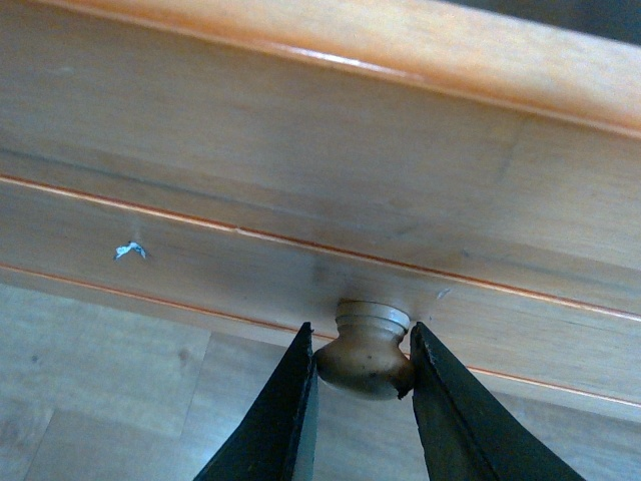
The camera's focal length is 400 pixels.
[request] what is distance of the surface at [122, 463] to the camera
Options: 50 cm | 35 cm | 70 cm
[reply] 35 cm
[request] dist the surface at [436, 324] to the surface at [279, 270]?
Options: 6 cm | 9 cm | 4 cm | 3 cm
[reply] 4 cm
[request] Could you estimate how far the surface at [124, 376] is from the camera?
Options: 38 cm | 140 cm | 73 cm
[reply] 38 cm
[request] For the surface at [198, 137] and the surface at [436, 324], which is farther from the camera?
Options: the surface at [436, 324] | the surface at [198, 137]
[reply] the surface at [436, 324]
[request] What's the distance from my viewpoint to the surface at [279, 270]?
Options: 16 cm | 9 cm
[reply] 9 cm
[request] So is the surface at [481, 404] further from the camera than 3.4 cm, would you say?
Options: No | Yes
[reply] Yes
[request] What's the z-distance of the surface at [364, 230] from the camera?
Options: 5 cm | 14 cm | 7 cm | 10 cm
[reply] 7 cm
